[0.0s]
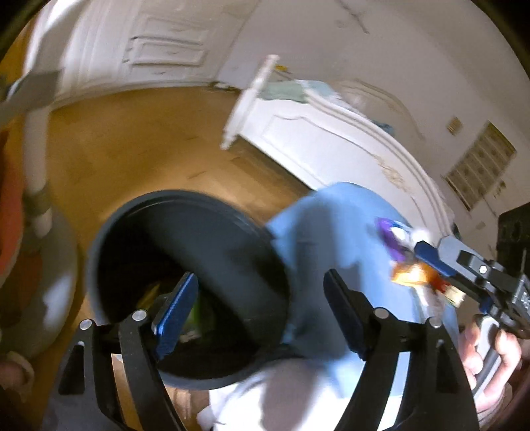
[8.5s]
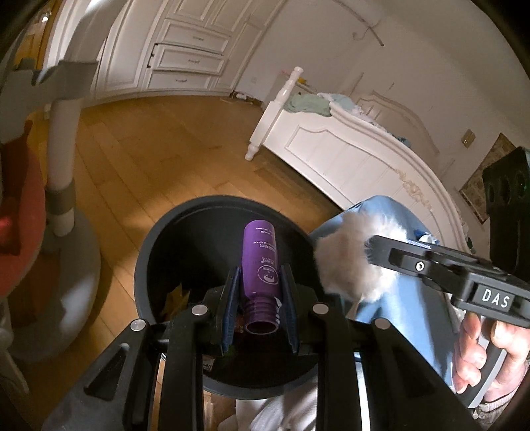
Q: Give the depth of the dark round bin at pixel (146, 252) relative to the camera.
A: Around 186 mm.
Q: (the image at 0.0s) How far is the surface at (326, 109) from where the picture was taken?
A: Around 927 mm.
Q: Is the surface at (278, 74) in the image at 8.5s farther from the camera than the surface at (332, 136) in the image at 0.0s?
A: Yep.
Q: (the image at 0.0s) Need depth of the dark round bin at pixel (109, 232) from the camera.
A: Around 201 mm.
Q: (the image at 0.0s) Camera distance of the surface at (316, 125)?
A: Around 1006 mm.
